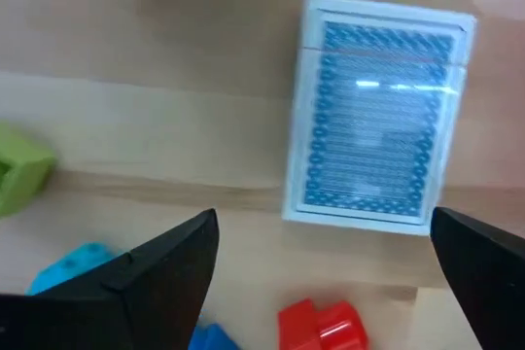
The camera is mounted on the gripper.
To guide a person at the camera from the light green block at (17, 173) to the red block at (324, 326), do I say go right or left?
=> right
Seen from the wrist camera, if the arm fetches the light green block at (17, 173) and brings it back to the gripper's starting point, is the trip out a move to the left?
=> yes
In OpenGL-style texture coordinates with v = 0 at the bottom of the image, which has the greater v, the light green block at (17, 173) or the red block at (324, 326)?
=> the light green block
